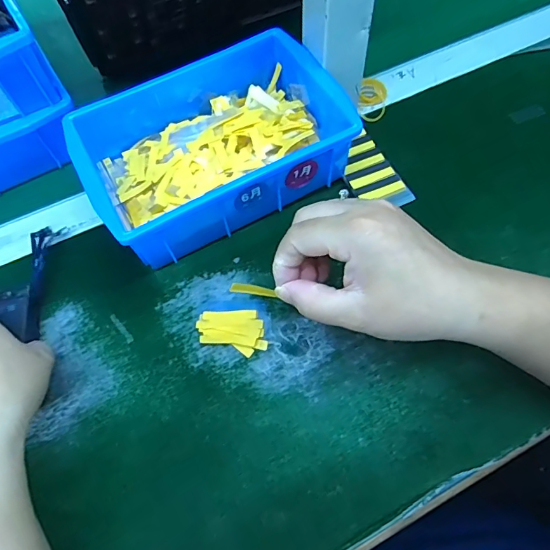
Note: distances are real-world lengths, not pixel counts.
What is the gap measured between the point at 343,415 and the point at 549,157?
0.960 ft

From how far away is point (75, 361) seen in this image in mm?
318

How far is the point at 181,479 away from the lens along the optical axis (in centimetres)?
27.6

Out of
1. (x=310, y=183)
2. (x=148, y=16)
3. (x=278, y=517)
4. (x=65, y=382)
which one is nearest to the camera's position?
(x=278, y=517)

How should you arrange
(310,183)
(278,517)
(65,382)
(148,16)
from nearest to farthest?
1. (278,517)
2. (65,382)
3. (310,183)
4. (148,16)

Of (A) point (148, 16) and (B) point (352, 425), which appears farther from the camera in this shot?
(A) point (148, 16)

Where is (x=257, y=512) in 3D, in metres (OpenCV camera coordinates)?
(-0.010, 0.144, 0.267)

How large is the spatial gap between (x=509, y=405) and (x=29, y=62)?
41.3 centimetres

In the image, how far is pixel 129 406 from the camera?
0.988ft

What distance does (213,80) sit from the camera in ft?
1.267

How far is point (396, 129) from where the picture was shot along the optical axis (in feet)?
1.320

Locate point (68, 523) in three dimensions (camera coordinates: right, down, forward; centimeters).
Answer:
(-12.5, 15.1, 27.1)

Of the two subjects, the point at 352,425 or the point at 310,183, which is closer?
the point at 352,425

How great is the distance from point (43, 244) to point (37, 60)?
5.46 inches

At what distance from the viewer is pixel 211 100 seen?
15.31 inches

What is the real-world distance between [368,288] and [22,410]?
0.188 meters

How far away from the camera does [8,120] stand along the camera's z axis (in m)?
0.344

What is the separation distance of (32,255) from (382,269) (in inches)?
11.31

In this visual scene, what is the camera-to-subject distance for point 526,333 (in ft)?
0.728

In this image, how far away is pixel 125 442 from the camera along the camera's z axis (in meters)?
0.289

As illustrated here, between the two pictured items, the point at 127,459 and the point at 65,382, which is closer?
the point at 127,459

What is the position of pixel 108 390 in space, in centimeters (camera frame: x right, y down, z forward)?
(-11.6, 8.0, 30.8)

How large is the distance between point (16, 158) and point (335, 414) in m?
0.331
